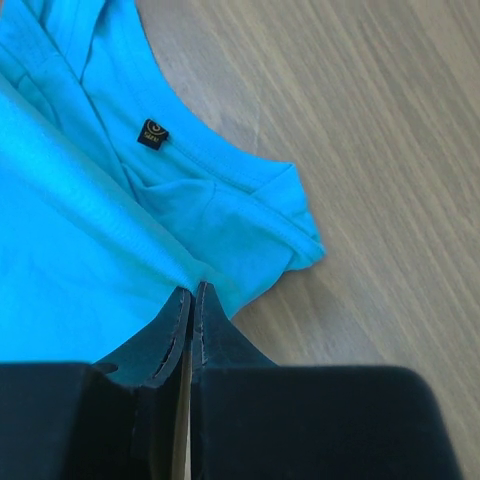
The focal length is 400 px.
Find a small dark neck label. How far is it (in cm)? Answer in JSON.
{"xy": [153, 134], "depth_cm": 23.8}
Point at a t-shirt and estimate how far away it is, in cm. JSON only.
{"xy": [44, 230], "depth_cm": 22.4}
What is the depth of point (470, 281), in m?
0.23
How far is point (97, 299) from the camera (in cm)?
21.9
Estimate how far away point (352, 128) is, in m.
0.23
